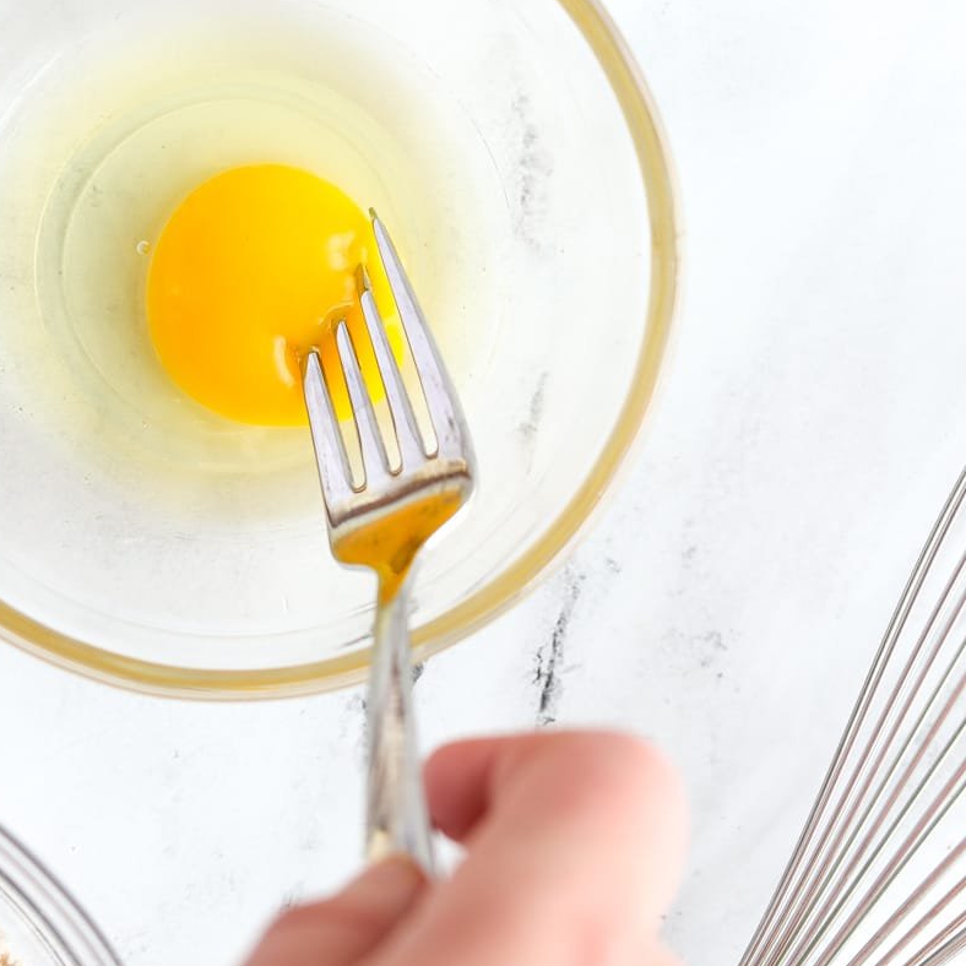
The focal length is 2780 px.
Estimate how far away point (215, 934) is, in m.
0.494
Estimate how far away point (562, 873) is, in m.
0.314
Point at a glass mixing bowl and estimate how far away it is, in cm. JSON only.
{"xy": [99, 146], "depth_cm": 46.5}
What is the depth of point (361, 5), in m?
0.455
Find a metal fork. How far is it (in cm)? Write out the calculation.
Position in the image: (391, 528)
Endpoints: (373, 215), (400, 855)
Apparent span = sqrt((400 - 373)^2 + (855 - 215)^2) = 641 px
Real span ≈ 9.4 cm
Depth = focal length * real span / apparent span = 2780 * 9.4 / 641 = 40.8 cm
